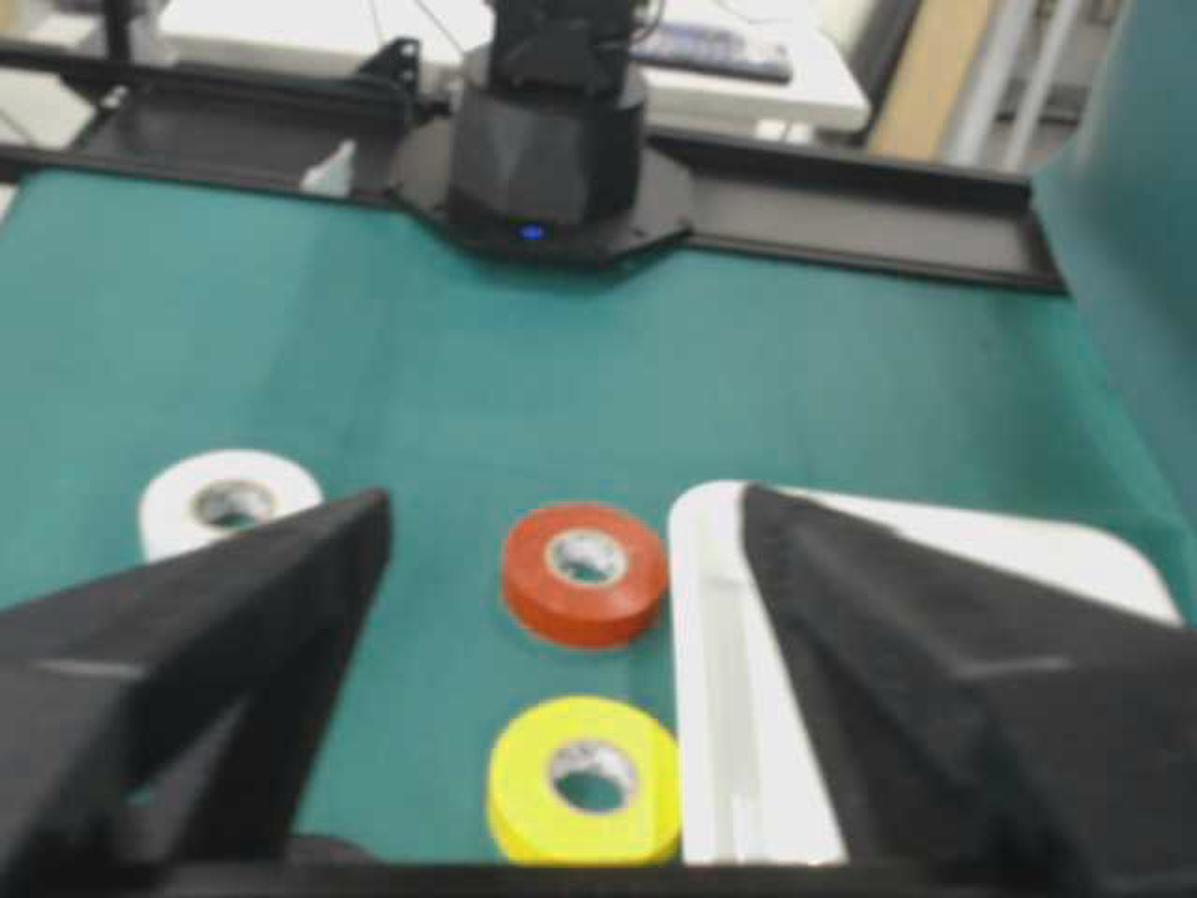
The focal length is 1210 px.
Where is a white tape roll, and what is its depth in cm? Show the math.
Location: (230, 491)
Edges: (139, 523), (295, 466)
Span in the image = √((295 - 139)² + (523 - 466)²) = 166 px
Actual span ≈ 7.2 cm
Distance from the camera = focal length · actual span / span in the image = 1210 · 7.2 / 166 = 52.5 cm
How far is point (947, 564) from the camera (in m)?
0.113
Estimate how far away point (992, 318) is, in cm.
78.5
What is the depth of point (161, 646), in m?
0.094
